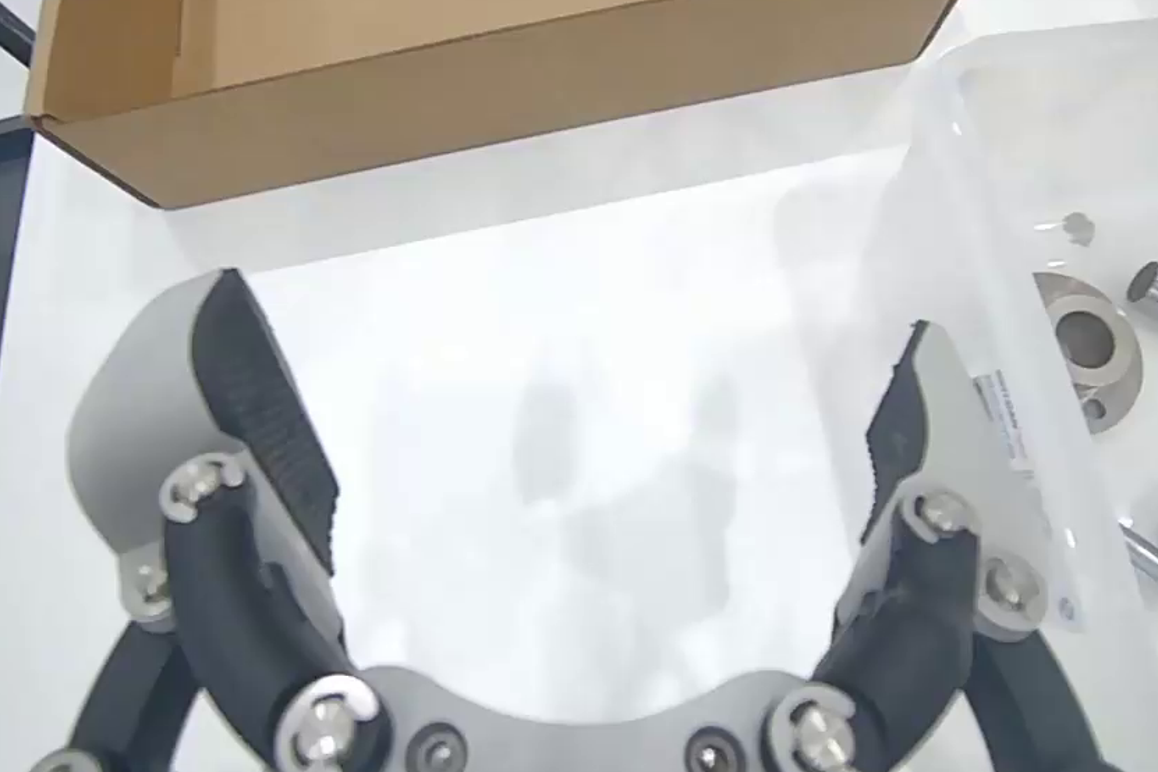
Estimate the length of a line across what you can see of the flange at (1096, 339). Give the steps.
Real span ≈ 4.7 cm
Edge pixels: (1074, 278), (1124, 415)
Span in pixels = √((1124 - 1074)² + (415 - 278)²) = 146 px
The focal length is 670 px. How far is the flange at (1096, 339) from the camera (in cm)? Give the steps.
Depth = focal length × real span / span in pixels = 670 × 4.7 / 146 = 21.6 cm
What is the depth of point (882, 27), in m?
0.241
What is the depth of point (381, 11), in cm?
30.5
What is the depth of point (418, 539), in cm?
22.6
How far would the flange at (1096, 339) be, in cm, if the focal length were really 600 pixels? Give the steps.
Depth = focal length × real span / span in pixels = 600 × 4.7 / 146 = 19.3 cm
